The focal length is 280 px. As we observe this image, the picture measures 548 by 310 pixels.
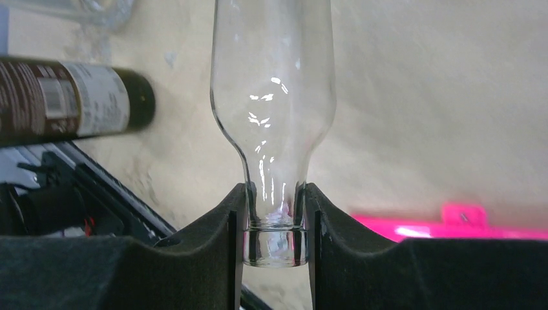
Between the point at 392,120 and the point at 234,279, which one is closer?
the point at 234,279

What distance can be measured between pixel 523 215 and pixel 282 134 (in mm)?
169

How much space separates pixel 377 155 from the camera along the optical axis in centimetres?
21.4

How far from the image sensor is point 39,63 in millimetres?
221

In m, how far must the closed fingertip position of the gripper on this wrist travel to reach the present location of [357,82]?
0.114

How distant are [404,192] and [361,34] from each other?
0.396 feet

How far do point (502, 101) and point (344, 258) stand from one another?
0.179m

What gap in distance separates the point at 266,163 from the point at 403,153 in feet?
0.398

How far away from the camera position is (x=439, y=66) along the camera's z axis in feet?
0.610

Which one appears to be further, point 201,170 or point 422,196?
point 201,170

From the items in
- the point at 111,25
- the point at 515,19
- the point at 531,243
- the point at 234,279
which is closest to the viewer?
the point at 531,243

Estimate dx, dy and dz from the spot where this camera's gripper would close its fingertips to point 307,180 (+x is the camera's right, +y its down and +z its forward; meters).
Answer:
(0.027, 0.003, 0.095)

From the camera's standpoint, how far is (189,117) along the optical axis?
0.294 metres

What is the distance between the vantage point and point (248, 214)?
5.20 inches

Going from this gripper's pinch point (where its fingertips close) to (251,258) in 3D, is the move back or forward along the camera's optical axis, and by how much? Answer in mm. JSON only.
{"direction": "back", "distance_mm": 25}

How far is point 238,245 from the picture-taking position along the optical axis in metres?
0.111

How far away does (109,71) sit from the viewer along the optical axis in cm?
26.9

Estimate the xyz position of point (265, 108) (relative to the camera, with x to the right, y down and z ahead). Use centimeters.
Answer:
(-0.7, -2.5, 13.7)

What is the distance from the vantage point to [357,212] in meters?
0.229

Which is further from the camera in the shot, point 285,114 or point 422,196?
point 422,196

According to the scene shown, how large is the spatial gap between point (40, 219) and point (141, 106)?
20.2 centimetres

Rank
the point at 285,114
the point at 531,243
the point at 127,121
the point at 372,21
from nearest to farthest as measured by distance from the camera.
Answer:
the point at 531,243 < the point at 285,114 < the point at 372,21 < the point at 127,121

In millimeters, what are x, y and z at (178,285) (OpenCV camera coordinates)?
(-19, 24, 53)

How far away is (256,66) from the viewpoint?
13.9cm

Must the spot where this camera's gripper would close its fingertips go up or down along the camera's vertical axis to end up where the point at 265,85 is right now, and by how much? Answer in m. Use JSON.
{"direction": "up", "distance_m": 0.052}

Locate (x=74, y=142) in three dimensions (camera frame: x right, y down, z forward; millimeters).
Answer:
(-297, -25, 403)

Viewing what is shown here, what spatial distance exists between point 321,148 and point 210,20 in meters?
0.158
